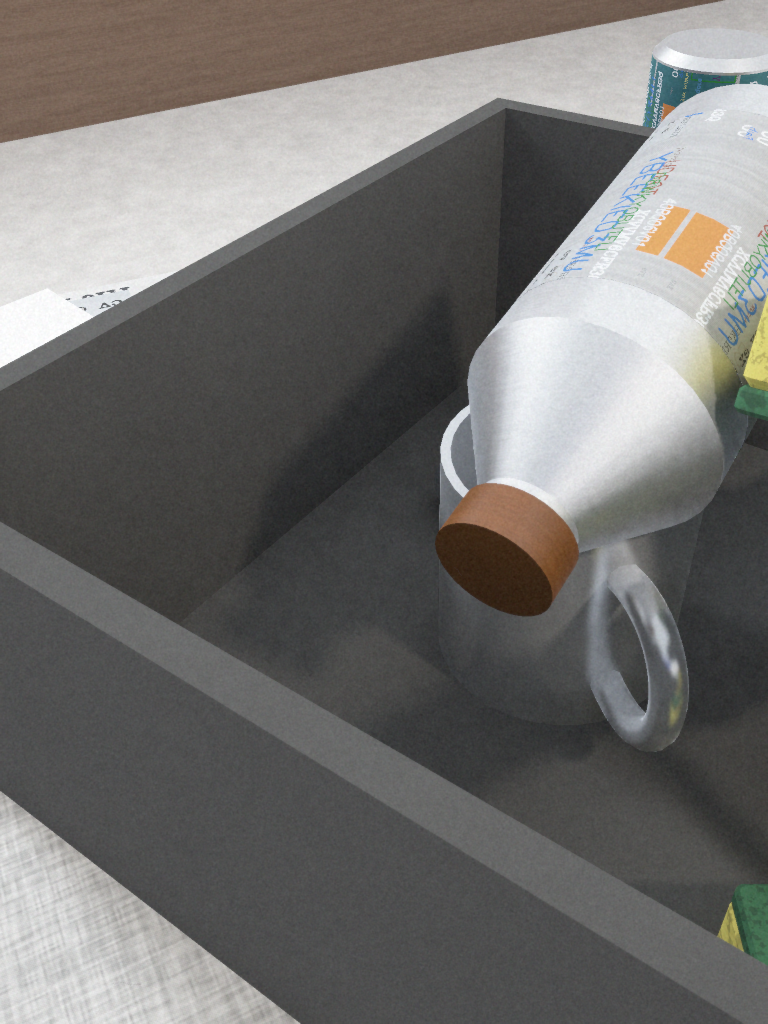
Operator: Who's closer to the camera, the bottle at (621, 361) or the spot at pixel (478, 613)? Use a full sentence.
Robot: Of the spot at pixel (478, 613) and the bottle at (621, 361), the one nearer the lens is the bottle at (621, 361).
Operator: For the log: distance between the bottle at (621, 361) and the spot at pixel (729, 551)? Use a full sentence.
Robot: In the real scene, the bottle at (621, 361) and the spot at pixel (729, 551) are separated by 17.6 cm, point to point.
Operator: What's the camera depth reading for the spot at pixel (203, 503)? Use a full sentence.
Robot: The estimated depth of the spot at pixel (203, 503) from the camera is 33.8 cm.
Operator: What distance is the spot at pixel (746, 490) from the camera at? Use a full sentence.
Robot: The z-distance from the camera to the spot at pixel (746, 490) is 39.9 cm.
